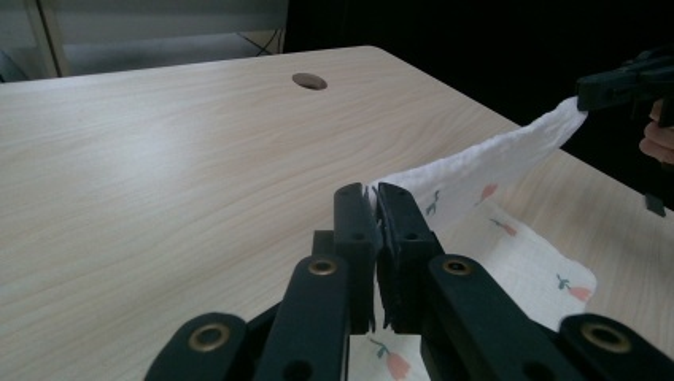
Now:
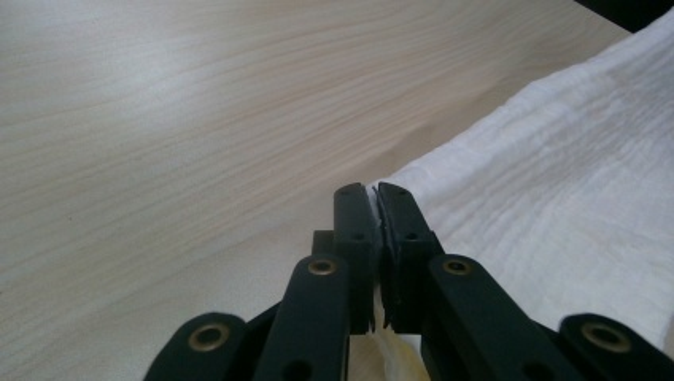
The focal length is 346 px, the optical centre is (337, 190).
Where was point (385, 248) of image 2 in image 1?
on the gripper
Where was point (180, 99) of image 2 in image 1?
[187, 247]
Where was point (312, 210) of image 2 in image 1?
hidden
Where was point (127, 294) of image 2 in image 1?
out of view
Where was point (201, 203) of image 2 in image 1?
hidden
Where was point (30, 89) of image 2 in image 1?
[74, 249]
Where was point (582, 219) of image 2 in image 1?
hidden
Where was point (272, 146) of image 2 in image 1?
[258, 285]
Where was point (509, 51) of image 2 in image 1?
hidden
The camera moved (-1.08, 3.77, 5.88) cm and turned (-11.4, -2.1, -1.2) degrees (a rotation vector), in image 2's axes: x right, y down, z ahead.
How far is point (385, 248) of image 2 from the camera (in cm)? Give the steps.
Same point in image 1: it moves with the camera, so can't triangulate
Depth by eye: about 8.7 cm
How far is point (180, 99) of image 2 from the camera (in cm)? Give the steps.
Same point in image 1: (187, 247)
Lens distortion: small
Corrected for the turn = (187, 247) rotated by (11.4, 2.1, 1.2) degrees = (203, 174)
Shift in y = 174 - 99 = 75 px
Pixels from centre = 174 - 190 = -16 px
Depth = (focal length * move down - pixels from centre * move ahead) / shift = (346 * 3.77 - (-16) * 5.88) / 75 = (1304.42 - (-94.08)) / 75 = 1398.5 / 75 = 18.6 cm
